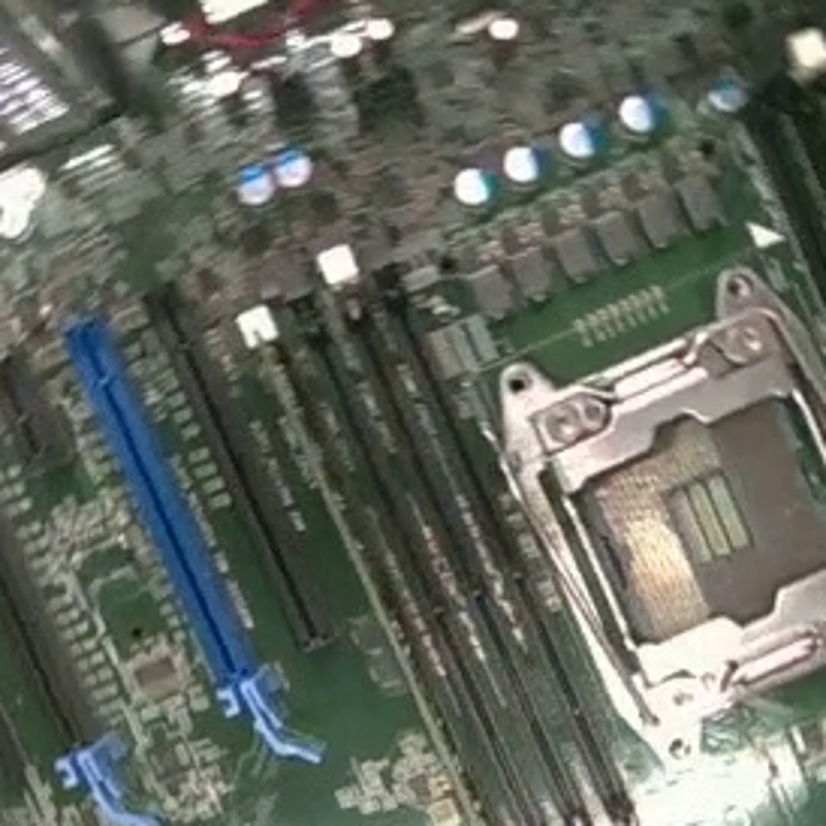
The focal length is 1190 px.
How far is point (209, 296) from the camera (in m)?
0.28
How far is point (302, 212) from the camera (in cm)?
27.8
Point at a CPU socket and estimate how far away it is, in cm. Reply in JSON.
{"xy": [709, 507], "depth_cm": 27.8}
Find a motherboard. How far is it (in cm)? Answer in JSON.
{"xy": [486, 471], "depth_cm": 27.9}
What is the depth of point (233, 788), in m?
0.28
